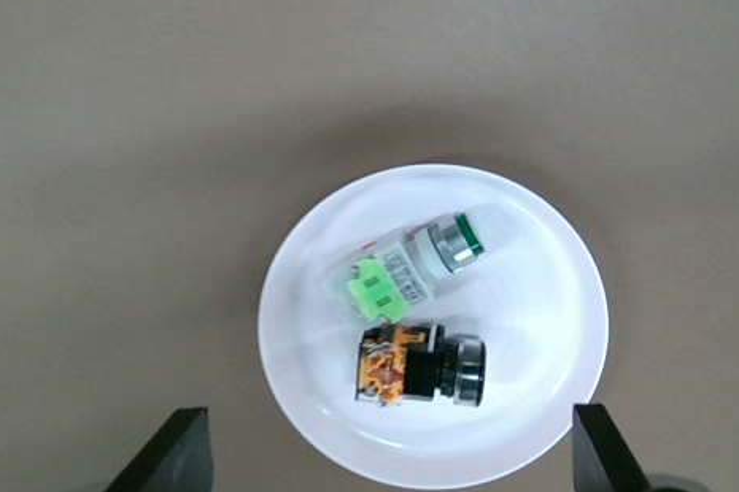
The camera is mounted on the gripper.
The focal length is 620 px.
<question>What vertical offset, in the gripper frame, lies between the green-marked switch @ (415, 262) and the gripper's approach axis?</question>
<answer>Jog 0.8 cm up.</answer>
<question>Question for the scene: gripper goes 30 cm ahead in its facing direction — is the green-marked switch @ (415, 262) still beyond it? True or false?</question>
<answer>False.</answer>
<question>How far to the side of the end effector does the green-marked switch @ (415, 262) lie?</question>
<answer>From here, 0.4 cm right.</answer>
